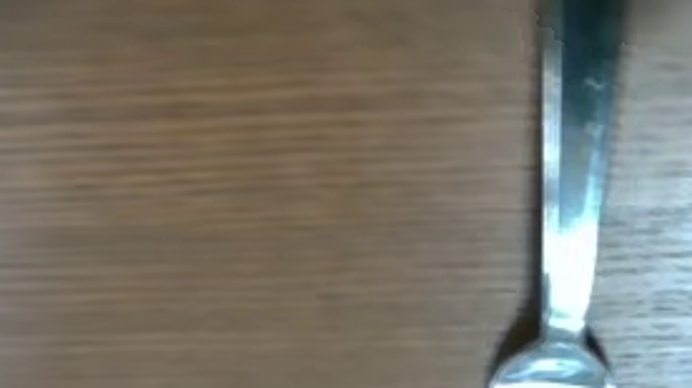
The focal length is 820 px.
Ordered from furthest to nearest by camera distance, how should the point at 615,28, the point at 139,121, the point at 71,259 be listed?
the point at 71,259
the point at 139,121
the point at 615,28

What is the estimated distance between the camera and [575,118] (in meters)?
0.133

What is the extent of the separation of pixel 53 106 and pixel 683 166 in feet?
0.360

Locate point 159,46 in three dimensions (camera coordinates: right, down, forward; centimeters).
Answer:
(-3.0, -2.4, 13.9)

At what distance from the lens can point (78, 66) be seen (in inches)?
5.66

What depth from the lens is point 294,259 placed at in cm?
16.0

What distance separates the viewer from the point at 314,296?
0.164 m

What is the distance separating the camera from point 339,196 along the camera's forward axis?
0.492ft

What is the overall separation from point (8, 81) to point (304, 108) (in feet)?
0.166

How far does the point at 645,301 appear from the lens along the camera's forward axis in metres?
0.152

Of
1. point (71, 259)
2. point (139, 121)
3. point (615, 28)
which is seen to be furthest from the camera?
point (71, 259)

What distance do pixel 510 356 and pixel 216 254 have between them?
62mm

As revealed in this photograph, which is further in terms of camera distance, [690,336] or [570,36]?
[690,336]

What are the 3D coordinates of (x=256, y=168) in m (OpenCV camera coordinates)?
(-0.015, -0.005, 0.149)

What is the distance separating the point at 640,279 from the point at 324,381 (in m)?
0.070

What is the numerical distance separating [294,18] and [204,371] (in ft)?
0.277

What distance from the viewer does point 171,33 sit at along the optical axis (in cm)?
13.8

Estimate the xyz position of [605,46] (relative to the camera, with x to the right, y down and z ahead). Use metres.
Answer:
(0.042, -0.024, 0.125)

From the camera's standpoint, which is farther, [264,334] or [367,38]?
[264,334]

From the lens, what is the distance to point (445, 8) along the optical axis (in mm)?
127

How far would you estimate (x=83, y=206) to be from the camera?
0.526 ft

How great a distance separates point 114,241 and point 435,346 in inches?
2.60
